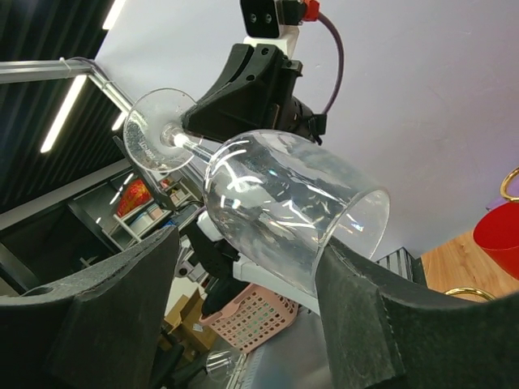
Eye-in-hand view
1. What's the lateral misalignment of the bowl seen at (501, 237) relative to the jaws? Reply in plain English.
The horizontal offset in the image from the tool tip to the bowl is 30.5 cm right.
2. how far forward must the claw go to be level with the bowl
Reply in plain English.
The forward offset of the bowl from the gripper's fingertips along the approach axis is 12.4 cm.
